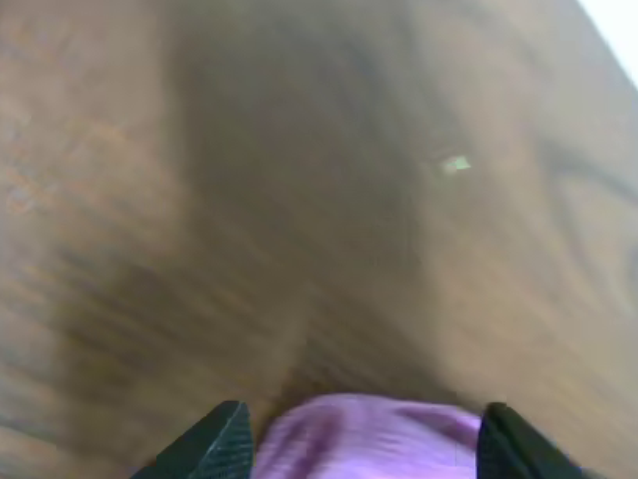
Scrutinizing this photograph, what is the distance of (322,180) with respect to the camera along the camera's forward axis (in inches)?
6.64

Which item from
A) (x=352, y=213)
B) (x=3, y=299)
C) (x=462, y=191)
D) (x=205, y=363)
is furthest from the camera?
(x=462, y=191)

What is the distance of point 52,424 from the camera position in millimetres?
125

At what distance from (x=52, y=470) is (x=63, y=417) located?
0.01m

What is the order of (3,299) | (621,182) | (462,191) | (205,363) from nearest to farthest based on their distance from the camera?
(3,299)
(205,363)
(462,191)
(621,182)

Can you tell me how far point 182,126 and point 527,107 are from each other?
0.526 ft

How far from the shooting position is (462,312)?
0.650 feet

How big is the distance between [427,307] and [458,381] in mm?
34

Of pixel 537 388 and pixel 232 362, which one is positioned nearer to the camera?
pixel 232 362

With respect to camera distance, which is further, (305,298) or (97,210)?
(305,298)

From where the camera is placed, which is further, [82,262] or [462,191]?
[462,191]

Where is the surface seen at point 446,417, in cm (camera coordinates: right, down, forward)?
(4.7, 6.6, 18.4)

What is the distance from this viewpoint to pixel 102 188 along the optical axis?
0.441ft

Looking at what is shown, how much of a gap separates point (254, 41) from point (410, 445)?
14.2 centimetres

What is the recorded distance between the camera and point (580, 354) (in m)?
0.24

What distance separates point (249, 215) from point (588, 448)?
208 mm

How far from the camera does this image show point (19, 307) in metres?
0.12

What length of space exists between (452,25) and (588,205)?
0.12 m

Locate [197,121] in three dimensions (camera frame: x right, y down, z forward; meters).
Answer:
(-0.034, -0.034, 0.148)

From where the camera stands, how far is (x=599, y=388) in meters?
0.25

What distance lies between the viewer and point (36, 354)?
0.12 m

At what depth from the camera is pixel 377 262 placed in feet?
0.58

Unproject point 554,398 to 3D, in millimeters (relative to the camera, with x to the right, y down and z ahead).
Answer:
(110, 74, 227)
